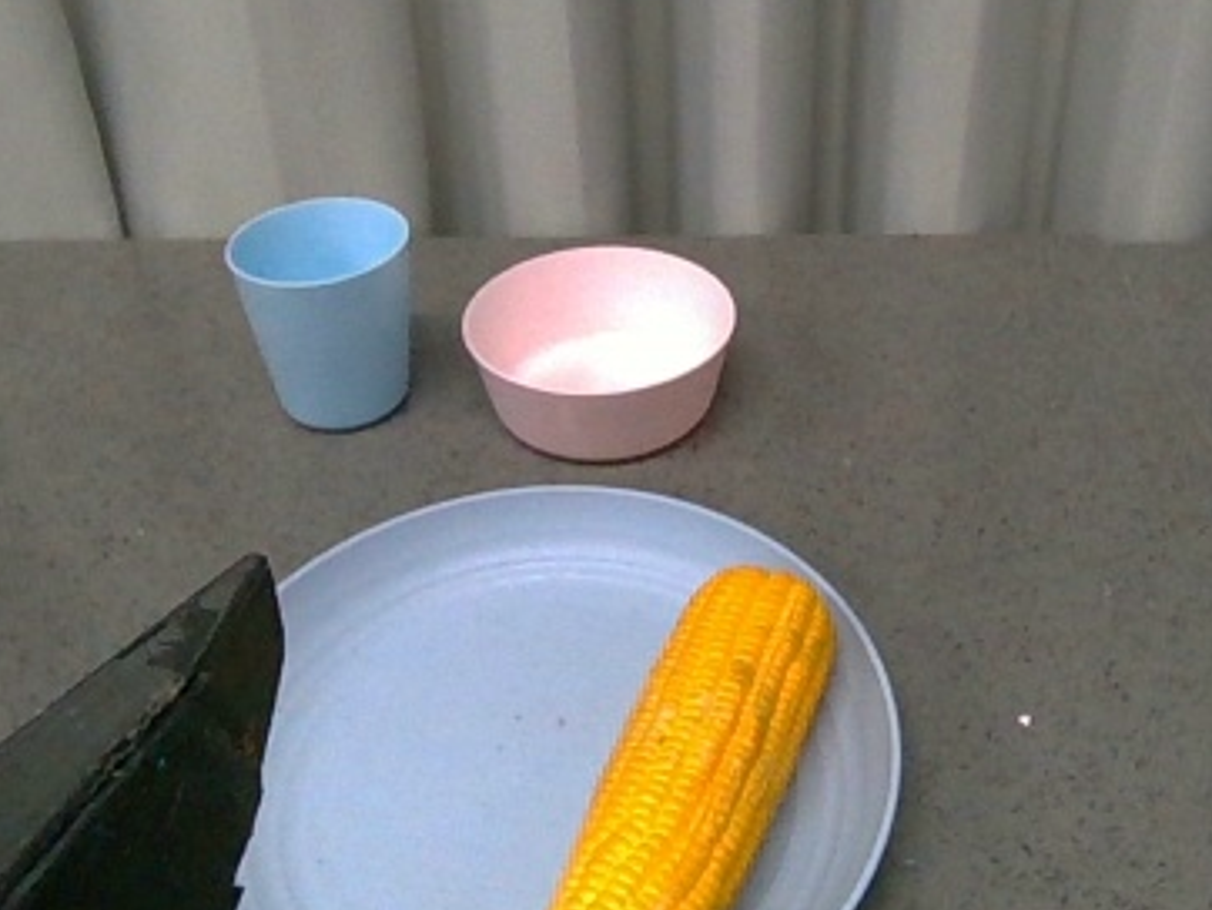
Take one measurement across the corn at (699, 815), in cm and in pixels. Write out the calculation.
Physical size ≈ 4.9 cm
Edges: (603, 771), (765, 845)
Apparent size = √((765 − 603)² + (845 − 771)²) = 178 px
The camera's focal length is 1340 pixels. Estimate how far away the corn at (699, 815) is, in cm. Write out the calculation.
Depth = focal length × physical size / apparent size = 1340 × 4.9 / 178 = 36.9 cm
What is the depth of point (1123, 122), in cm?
72.8
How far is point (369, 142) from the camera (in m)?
0.72
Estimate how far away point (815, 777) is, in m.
0.41
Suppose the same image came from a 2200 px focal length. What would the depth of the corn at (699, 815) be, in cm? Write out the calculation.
Depth = focal length × physical size / apparent size = 2200 × 4.9 / 178 = 60.6 cm
